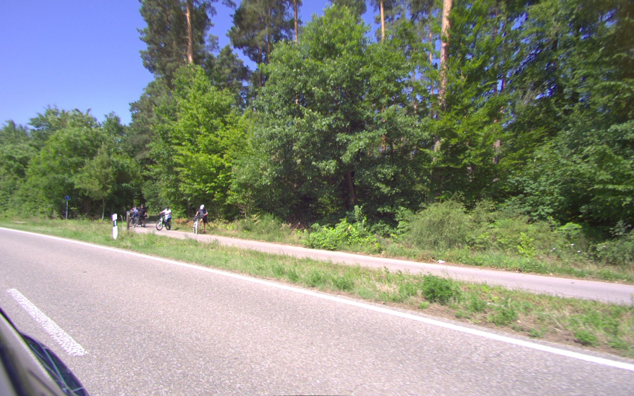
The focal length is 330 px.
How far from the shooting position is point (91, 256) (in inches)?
362

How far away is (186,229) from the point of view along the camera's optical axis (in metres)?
24.5

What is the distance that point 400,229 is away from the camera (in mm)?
14627

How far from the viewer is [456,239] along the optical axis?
11.7 metres

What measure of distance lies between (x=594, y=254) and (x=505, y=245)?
2.24 m

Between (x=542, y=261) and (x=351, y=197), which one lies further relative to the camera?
(x=351, y=197)

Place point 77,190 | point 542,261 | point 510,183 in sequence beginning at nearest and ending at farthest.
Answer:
1. point 542,261
2. point 510,183
3. point 77,190

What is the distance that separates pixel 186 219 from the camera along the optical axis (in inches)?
1198

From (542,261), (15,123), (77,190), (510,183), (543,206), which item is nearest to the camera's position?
(542,261)

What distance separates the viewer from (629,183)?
854 cm

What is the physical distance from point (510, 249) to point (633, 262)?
2674 mm

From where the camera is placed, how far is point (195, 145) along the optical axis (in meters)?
23.9

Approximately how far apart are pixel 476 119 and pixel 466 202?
3349mm

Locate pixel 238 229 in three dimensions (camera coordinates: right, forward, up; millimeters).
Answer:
(-4354, 19454, -1862)

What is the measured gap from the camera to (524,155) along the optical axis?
525 inches

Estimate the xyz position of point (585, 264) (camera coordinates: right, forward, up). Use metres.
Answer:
(7.50, 9.03, -1.80)

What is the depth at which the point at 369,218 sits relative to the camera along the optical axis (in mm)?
15823

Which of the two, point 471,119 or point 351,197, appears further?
point 351,197

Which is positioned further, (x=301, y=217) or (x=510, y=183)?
(x=301, y=217)

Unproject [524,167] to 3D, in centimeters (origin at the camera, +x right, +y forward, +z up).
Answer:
(909, 1407, 123)

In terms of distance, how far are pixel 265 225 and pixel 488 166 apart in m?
11.0

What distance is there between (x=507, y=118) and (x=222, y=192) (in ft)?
54.9

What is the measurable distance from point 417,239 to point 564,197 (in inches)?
242
